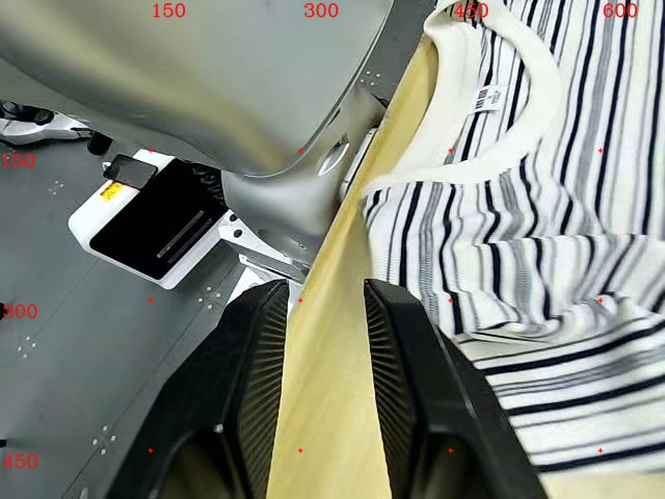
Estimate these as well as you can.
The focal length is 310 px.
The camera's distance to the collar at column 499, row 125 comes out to 17.1 cm.
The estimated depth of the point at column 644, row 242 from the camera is 13.2 cm.
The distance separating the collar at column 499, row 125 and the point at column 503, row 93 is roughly 2.4 cm.
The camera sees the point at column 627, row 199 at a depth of 14.2 cm.
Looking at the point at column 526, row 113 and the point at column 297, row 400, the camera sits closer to the point at column 297, row 400.
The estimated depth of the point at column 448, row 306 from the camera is 14.0 cm.
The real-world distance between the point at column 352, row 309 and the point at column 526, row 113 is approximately 14.1 cm.
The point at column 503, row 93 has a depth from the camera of 17.9 cm.
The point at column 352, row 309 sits 15.6 cm from the camera.
